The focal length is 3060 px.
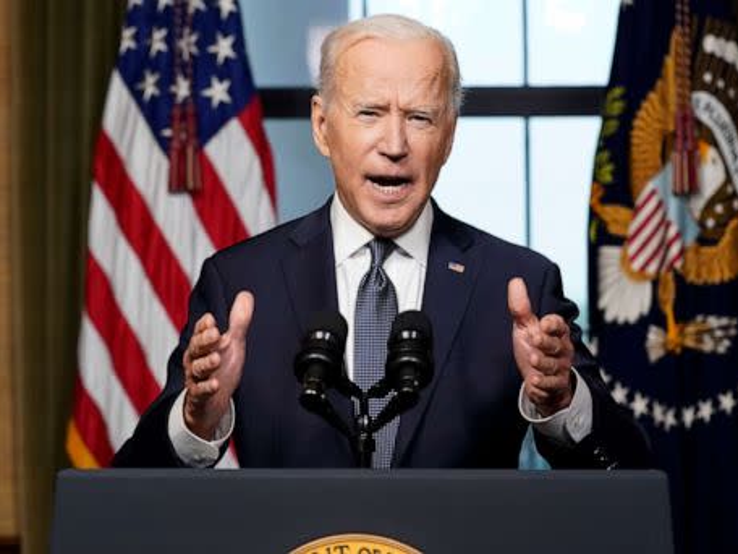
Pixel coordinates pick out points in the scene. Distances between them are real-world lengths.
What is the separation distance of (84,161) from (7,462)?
1.18 meters

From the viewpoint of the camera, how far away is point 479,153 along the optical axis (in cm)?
1206

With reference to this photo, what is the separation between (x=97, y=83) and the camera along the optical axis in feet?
36.6

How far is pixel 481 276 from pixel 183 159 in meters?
5.41

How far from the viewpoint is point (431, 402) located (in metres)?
4.99

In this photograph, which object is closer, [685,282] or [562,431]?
[562,431]

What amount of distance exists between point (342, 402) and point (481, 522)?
129 cm

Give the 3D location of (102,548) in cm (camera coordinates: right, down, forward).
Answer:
(-32, 33, 372)

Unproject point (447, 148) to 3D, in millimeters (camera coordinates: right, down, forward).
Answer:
(136, -224, 5315)

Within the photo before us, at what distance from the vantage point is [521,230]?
473 inches

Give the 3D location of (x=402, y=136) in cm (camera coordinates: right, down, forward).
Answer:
(6, -24, 515)

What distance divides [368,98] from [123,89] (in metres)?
5.60

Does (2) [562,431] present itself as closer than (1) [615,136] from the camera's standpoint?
Yes

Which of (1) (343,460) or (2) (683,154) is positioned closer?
(1) (343,460)

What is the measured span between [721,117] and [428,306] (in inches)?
224

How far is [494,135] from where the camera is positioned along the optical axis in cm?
1205

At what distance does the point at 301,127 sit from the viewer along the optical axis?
39.1 ft

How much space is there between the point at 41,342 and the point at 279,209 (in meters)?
1.16

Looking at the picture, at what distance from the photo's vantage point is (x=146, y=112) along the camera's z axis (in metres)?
10.7

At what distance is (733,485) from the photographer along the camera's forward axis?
35.2 feet

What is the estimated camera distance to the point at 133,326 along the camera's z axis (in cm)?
1061
